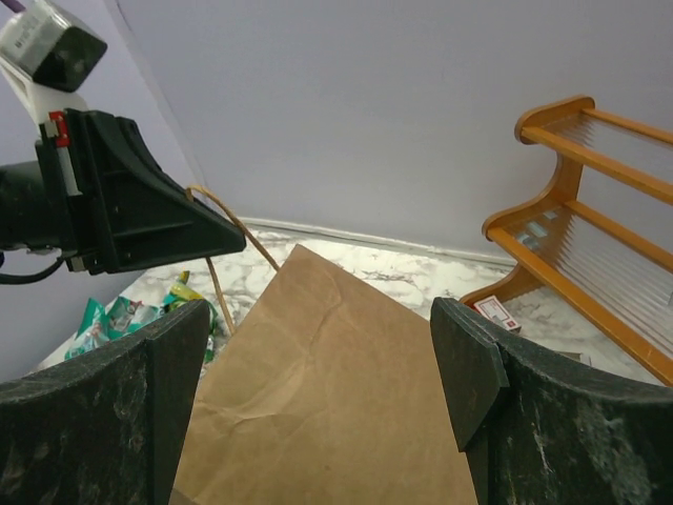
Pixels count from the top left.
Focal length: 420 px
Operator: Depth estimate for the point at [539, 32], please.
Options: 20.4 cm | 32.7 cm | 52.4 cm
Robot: 52.4 cm
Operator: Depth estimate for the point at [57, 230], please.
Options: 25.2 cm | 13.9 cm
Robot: 25.2 cm
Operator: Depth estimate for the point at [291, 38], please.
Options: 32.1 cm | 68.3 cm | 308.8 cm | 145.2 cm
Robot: 68.3 cm
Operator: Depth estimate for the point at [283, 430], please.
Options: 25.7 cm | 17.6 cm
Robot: 25.7 cm
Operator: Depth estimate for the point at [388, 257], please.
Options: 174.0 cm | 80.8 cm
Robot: 80.8 cm
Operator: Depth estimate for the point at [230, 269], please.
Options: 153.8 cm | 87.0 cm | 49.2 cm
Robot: 87.0 cm
